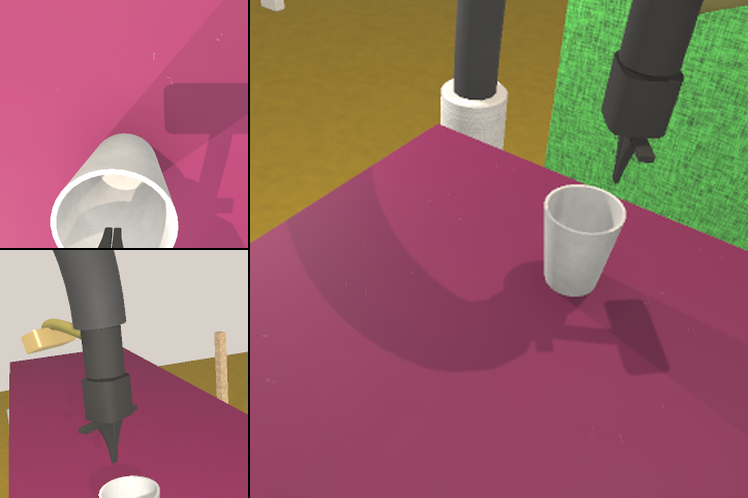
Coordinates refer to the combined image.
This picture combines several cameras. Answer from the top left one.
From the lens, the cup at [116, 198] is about 0.261 m away.
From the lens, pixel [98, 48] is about 0.242 m away.
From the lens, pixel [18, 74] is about 0.253 m away.
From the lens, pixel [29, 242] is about 0.299 m away.
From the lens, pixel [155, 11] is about 0.231 m away.
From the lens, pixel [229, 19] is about 0.229 m away.
